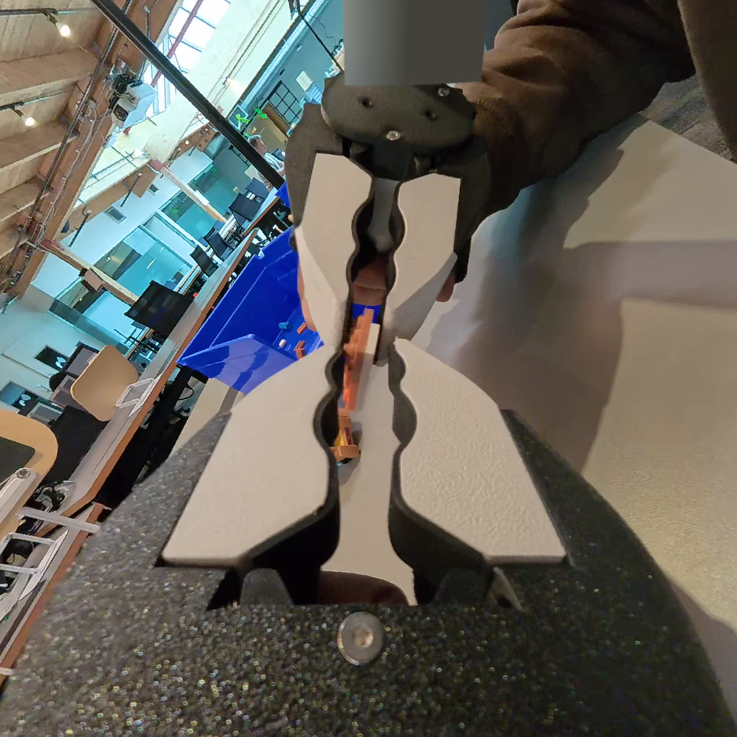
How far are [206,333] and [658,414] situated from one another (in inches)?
21.26

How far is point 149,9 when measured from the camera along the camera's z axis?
15.623ft

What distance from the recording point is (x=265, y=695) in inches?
1.73

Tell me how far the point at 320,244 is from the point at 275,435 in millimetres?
93

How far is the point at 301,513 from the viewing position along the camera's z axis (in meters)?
0.07

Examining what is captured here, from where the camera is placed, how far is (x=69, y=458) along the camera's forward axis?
2079 millimetres

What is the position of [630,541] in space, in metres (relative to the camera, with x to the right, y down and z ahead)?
(0.044, 0.029, 0.065)

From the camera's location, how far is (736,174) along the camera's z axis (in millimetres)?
213

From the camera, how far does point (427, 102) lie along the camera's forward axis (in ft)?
0.60

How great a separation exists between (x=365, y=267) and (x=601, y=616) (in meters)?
0.19

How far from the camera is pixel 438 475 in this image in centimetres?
7.7

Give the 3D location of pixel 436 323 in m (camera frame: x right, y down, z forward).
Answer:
(0.057, -0.038, 0.331)

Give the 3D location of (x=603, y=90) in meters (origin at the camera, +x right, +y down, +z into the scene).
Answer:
(0.171, -0.203, 0.289)

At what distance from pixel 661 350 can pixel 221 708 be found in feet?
0.70

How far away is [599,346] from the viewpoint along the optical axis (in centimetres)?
20.8

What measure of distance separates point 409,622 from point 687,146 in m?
0.33

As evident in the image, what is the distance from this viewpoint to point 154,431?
197.6 centimetres
